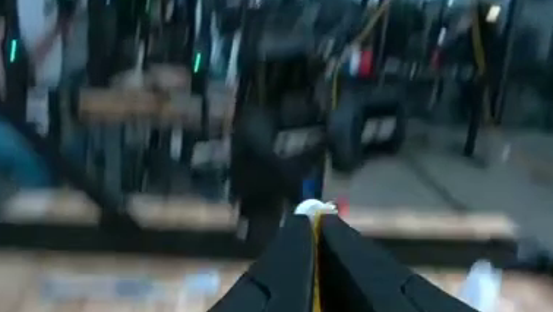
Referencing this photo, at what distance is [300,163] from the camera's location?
0.40 metres

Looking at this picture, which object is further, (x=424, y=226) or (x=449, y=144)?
(x=449, y=144)

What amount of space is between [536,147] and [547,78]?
0.67 meters

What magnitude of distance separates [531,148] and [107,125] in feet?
13.50

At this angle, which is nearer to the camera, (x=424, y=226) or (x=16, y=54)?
(x=424, y=226)

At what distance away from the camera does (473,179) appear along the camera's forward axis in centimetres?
365.1

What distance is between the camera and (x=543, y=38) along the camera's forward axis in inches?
173.08

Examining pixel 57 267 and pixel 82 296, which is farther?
pixel 57 267

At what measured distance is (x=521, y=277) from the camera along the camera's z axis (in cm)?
57.9

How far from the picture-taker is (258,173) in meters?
0.38

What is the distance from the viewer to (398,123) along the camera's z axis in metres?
0.40

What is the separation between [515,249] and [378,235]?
0.582 feet

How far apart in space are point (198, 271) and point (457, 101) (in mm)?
4432

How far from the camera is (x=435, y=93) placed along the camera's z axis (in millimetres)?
4536

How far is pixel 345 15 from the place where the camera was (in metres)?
4.34

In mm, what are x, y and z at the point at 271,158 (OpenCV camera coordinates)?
(-4, 2, 383)

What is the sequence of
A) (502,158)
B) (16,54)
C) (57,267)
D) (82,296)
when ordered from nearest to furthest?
(82,296), (57,267), (16,54), (502,158)

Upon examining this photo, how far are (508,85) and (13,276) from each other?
4.76 meters

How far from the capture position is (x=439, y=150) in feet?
14.71

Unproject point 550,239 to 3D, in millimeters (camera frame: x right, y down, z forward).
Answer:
(1569, 476, 2701)

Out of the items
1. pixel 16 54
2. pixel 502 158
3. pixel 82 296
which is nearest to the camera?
pixel 82 296

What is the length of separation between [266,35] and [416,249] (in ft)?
1.14

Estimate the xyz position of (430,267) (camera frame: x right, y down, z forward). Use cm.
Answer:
(18.9, 13.6, 58.0)
